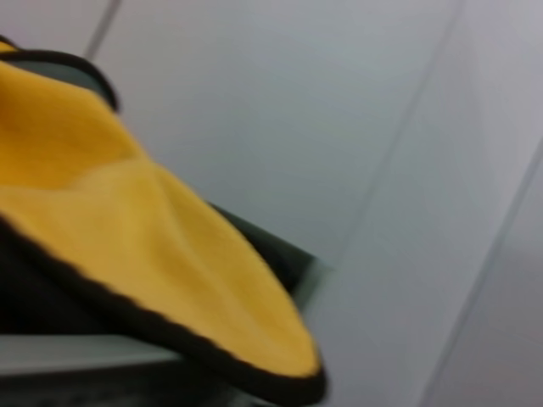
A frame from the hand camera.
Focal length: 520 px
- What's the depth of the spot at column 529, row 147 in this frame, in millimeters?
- Roughly 845 millimeters.
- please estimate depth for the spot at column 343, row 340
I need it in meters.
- Roughly 0.718 meters.
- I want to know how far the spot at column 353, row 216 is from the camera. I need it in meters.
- Roughly 0.655 meters.
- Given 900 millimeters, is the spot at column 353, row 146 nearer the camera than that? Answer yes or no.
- Yes.
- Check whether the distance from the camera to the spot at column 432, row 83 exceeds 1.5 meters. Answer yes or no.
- No.
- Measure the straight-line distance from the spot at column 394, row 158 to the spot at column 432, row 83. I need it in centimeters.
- Roughly 10.9 centimeters.
